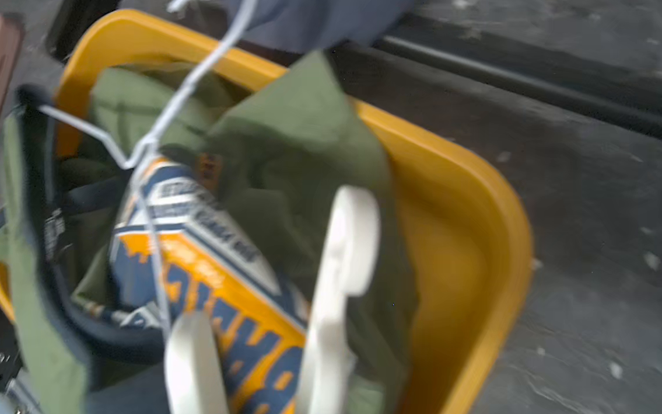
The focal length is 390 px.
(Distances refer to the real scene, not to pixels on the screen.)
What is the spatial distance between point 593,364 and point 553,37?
176 mm

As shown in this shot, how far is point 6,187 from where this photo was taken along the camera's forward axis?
24.4 centimetres

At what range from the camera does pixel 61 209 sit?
8.82 inches

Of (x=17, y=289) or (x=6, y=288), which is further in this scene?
(x=6, y=288)

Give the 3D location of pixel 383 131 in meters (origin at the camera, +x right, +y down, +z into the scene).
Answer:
(0.026, -0.038, 0.217)

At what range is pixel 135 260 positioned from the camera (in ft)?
0.597

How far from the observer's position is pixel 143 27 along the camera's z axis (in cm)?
27.4

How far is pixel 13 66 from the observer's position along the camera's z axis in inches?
16.85

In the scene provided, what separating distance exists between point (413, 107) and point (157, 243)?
0.628ft

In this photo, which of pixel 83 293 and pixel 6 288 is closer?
pixel 83 293

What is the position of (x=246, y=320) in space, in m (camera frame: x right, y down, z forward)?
(-0.034, 0.042, 0.152)

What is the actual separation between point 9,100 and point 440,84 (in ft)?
1.616

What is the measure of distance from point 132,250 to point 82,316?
0.136ft

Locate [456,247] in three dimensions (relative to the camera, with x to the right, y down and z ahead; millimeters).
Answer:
(72, 22, 251)

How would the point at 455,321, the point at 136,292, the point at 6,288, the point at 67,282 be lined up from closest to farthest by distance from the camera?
the point at 136,292 → the point at 67,282 → the point at 455,321 → the point at 6,288

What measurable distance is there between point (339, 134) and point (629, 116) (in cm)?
15.8

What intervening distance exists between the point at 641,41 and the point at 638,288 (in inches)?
5.02

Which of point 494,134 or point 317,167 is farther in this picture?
point 494,134

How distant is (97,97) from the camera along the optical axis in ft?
0.904

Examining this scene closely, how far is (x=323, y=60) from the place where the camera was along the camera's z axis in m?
0.206

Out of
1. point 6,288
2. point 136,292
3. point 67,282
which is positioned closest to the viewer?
point 136,292

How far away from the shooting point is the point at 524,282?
18.7 cm

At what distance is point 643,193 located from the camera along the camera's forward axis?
24.3cm
